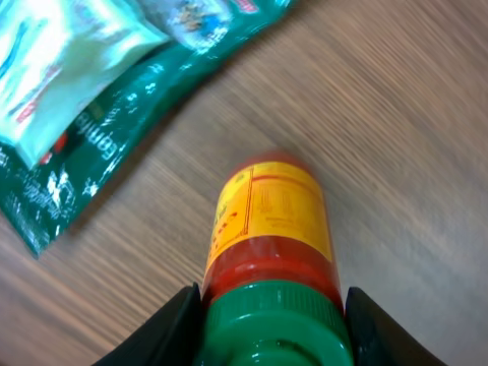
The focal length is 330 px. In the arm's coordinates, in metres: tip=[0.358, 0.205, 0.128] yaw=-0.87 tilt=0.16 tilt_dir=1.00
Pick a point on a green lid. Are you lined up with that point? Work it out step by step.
Green lid: pixel (273, 321)
Spot straight below the gripper: (271, 303)
Error right in the image ≈ 0.002 m
Error up in the image ≈ 0.010 m (measured in the arm's xy plane; from this camera angle, the point appears below the landing spot)
Image right, in the arm's axes = (cos(yaw), sin(yaw)) = (cos(-0.87), sin(-0.87)) = (0.645, -0.764)
Image up, in the arm's axes = (-sin(yaw), cos(yaw)) = (0.764, 0.645)
Move = error right × image right + error up × image up = 0.002 × (0.645, -0.764) + 0.010 × (0.764, 0.645) = (0.009, 0.005) m
New position = tip + move = (0.358, 0.205) + (0.009, 0.005) = (0.367, 0.210) m
Distance to move = √(0.009² + 0.005²) = 0.010 m
Lined up (within 0.02 m)? 0.010 < 0.02, so yes
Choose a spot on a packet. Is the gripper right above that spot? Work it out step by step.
Packet: pixel (42, 196)
Spot straight below the gripper: (271, 303)
Error right in the image ≈ -0.171 m
Error up in the image ≈ -0.014 m (measured in the arm's xy plane; from this camera angle, the point appears above the landing spot)
Image right, in the arm's axes = (cos(yaw), sin(yaw)) = (cos(-0.87), sin(-0.87)) = (0.645, -0.764)
Image up, in the arm's axes = (-sin(yaw), cos(yaw)) = (0.764, 0.645)
Move = error right × image right + error up × image up = -0.171 × (0.645, -0.764) + (-0.014) × (0.764, 0.645) = (-0.121, 0.122) m
New position = tip + move = (0.358, 0.205) + (-0.121, 0.122) = (0.237, 0.327) m
Distance to move = √((-0.121)² + 0.122²) = 0.172 m
Lined up (within 0.02 m)? 0.172 ≥ 0.02, so no
